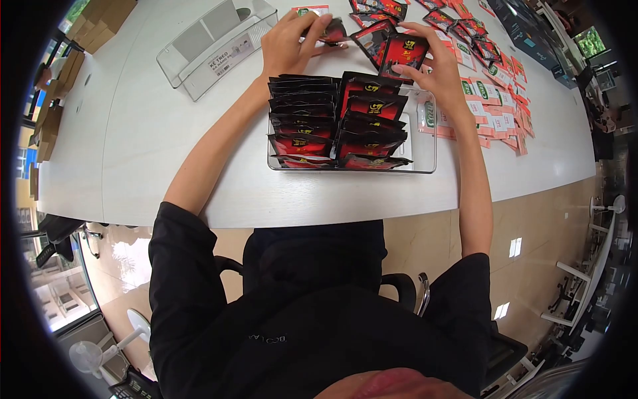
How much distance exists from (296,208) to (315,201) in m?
0.029

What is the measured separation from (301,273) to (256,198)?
9.82 inches

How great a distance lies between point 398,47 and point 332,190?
23.9 cm

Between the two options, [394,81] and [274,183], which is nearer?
[394,81]

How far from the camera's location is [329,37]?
0.238 m

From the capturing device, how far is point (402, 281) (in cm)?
49.5

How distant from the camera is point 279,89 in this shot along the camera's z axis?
0.652 feet

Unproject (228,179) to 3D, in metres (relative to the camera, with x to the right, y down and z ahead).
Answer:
(-0.152, -0.008, 0.284)

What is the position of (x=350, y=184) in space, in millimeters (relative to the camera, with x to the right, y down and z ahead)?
(31, -1, 295)

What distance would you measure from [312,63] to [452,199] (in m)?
0.337

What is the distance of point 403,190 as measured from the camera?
11.93 inches

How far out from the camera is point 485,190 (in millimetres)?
261

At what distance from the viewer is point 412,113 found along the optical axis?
0.303 metres

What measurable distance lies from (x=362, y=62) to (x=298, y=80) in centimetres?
17.2

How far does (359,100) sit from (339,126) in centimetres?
3.9

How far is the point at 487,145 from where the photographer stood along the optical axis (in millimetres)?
313

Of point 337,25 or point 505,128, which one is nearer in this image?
point 337,25

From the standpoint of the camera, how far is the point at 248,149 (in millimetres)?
282

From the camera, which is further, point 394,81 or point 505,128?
point 505,128

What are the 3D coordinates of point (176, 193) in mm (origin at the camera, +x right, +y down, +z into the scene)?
(-208, 12, 223)

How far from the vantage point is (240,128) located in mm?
257
